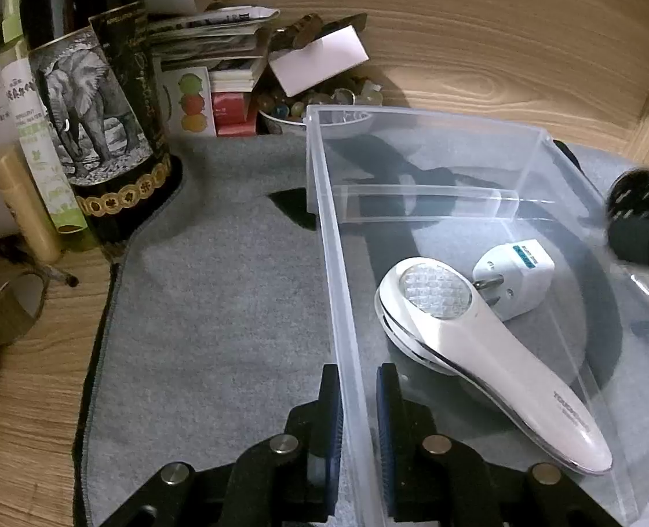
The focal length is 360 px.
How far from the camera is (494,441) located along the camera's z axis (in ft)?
0.452

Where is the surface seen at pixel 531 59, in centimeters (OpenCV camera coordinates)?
(22.5, -23.7, 30.4)

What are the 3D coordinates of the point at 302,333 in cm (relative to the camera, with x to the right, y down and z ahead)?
(-1.1, 3.5, 17.9)

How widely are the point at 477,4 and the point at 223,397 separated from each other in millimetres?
394

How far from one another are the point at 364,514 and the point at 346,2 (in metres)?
0.362

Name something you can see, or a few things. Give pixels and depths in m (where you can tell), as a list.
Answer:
- elephant label (95, 103): 0.136 m
- white plug adapter (518, 282): 0.162 m
- grey mat (222, 294): 0.193 m
- clear plastic bin (529, 135)

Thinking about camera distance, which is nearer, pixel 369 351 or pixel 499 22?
pixel 369 351

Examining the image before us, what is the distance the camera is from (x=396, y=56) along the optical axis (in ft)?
1.017

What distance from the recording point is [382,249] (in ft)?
0.720

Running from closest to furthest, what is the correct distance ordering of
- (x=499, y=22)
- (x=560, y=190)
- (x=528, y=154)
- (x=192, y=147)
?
1. (x=560, y=190)
2. (x=528, y=154)
3. (x=192, y=147)
4. (x=499, y=22)

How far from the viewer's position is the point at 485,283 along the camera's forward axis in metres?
0.174

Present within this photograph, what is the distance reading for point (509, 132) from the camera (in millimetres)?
199

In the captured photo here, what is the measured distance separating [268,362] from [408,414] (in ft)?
0.314

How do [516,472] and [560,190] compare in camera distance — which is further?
[560,190]

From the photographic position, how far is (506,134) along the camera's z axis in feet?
0.657

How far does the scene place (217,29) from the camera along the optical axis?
0.186 meters

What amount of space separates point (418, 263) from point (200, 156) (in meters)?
0.174

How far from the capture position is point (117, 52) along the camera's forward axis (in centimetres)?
12.9
